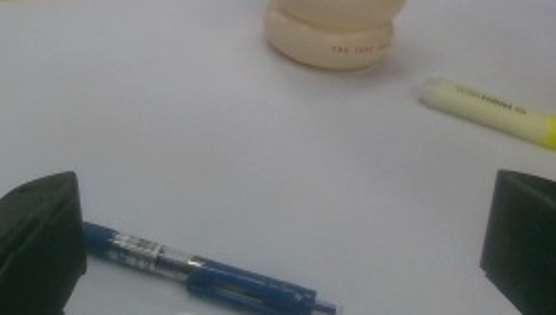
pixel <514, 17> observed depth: 50.5cm
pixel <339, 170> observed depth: 25.8cm
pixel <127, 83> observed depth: 29.6cm
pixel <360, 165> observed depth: 26.4cm
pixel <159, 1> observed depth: 41.0cm
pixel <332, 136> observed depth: 28.3cm
